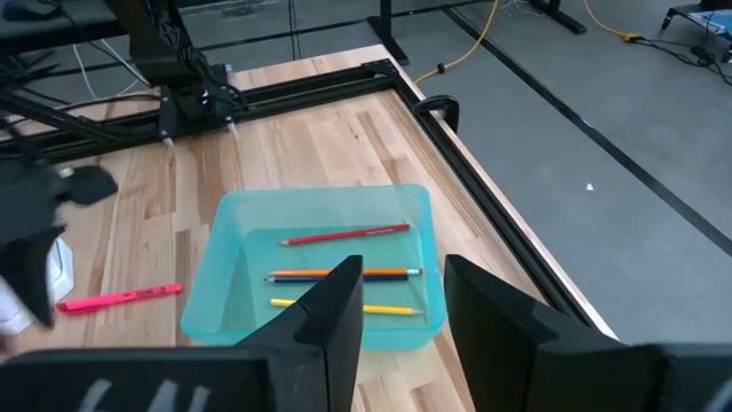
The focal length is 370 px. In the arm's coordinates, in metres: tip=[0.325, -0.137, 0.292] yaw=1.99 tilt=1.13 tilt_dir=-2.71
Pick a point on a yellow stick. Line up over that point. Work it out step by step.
Yellow stick: pixel (405, 310)
Where the gripper would land: below the image
Offset right in the image: about 0.016 m
Offset up in the image: about 0.147 m
Image right, in the arm's axes = (cos(yaw), sin(yaw)) = (cos(1.99), sin(1.99)) = (-0.407, 0.913)
Image up, in the arm's axes = (-sin(yaw), cos(yaw)) = (-0.913, -0.407)
Move = offset right * image right + offset up * image up = 0.016 * (-0.407, 0.913) + 0.147 * (-0.913, -0.407) = (-0.141, -0.045) m
New position = tip + move = (0.325, -0.137) + (-0.141, -0.045) = (0.184, -0.182) m
Length of the move = sqrt((-0.141)^2 + (-0.045)^2) = 0.148 m
Lined up before the move (within 0.02 m)? 0.148 >= 0.02, so no
